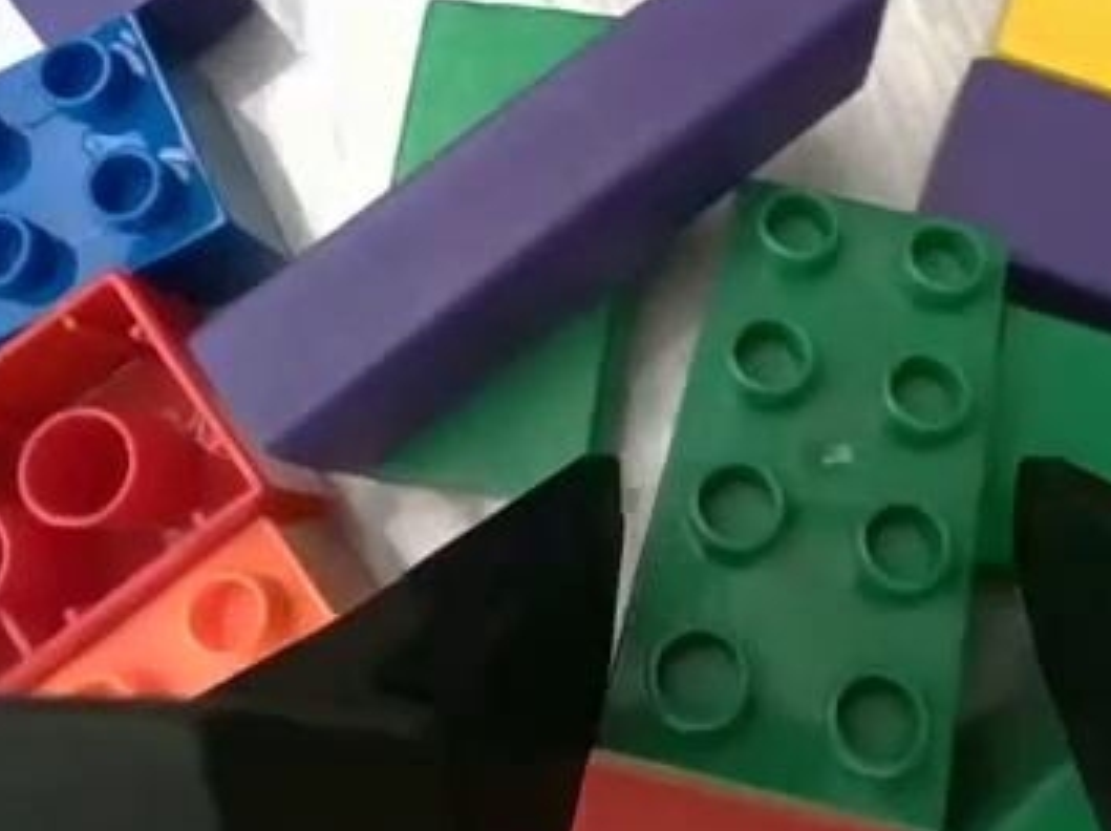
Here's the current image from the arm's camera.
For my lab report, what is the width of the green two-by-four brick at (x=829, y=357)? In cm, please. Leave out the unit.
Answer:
3.1
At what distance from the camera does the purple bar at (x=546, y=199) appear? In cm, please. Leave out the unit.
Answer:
9.9
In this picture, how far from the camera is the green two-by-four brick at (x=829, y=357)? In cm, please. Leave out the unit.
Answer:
10.7
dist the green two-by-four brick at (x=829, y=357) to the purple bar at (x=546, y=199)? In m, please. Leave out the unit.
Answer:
0.033
